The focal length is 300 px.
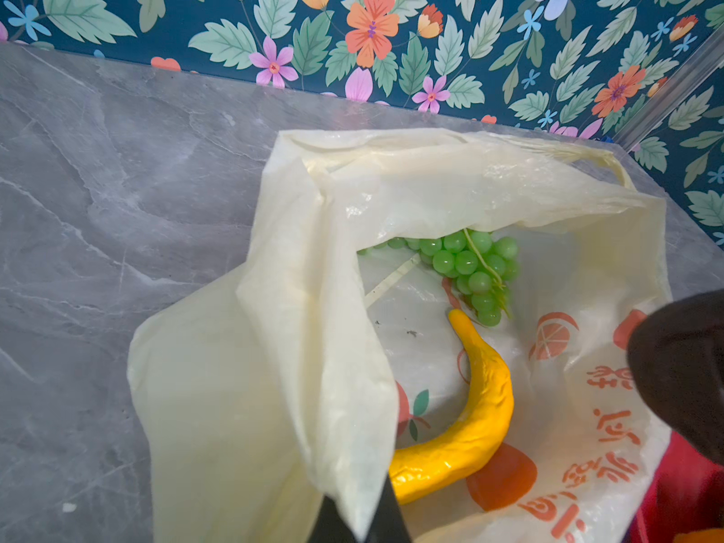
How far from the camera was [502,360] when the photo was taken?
0.227 metres

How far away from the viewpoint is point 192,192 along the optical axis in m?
0.273

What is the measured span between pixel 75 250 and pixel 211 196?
102mm

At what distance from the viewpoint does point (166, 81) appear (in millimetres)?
347

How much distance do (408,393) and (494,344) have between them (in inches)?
3.68

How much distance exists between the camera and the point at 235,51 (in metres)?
0.388

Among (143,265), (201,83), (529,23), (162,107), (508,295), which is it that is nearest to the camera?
(143,265)

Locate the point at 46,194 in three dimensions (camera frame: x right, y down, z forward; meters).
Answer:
(-0.243, -0.056, 0.236)

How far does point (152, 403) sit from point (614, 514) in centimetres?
24.3

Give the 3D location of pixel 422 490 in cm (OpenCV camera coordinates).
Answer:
(3.5, 11.7, 17.3)

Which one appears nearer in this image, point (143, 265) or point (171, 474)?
point (171, 474)

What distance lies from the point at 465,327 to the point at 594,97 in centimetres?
57.1

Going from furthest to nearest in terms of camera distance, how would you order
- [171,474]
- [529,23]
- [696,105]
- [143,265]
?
[696,105]
[529,23]
[143,265]
[171,474]

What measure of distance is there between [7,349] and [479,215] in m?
0.300

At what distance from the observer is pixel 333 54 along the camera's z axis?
413 mm

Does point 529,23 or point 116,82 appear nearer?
point 116,82

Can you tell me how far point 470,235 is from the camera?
25.9cm

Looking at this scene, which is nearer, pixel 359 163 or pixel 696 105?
pixel 359 163

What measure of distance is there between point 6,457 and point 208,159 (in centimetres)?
24.2

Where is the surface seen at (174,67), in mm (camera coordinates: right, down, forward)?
(-235, -240, 384)

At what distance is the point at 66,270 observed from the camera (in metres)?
0.210

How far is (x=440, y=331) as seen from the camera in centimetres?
26.3

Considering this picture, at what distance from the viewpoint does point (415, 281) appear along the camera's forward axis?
283mm
